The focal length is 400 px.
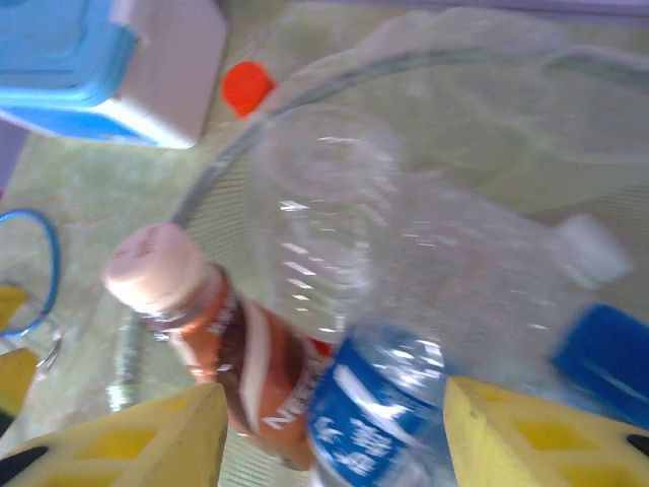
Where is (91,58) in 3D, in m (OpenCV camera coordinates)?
(-0.211, -0.166, 0.349)

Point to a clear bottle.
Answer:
[325,202]

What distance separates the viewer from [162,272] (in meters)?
0.137

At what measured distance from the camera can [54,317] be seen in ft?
1.763

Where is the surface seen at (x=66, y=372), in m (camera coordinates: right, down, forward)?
(-0.344, 0.170, 0.515)

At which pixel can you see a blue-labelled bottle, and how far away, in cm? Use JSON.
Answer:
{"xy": [376, 416], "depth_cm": 14.5}

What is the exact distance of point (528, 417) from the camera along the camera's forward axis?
0.070 m

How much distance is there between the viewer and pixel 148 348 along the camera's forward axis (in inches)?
6.75

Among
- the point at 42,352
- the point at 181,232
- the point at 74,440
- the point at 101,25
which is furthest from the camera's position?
the point at 42,352

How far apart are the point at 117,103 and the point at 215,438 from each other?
0.389 metres

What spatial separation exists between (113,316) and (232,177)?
43.0cm

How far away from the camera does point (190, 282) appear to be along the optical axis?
0.143 m

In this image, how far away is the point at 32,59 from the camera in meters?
0.370

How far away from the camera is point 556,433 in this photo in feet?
0.227

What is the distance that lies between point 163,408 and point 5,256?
0.675m

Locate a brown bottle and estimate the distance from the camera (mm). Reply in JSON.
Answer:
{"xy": [233, 345], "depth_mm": 161}

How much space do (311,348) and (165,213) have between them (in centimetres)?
39.3

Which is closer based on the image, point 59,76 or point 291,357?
point 291,357

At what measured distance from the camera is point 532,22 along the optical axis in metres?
0.432

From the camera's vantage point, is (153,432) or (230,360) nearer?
(153,432)
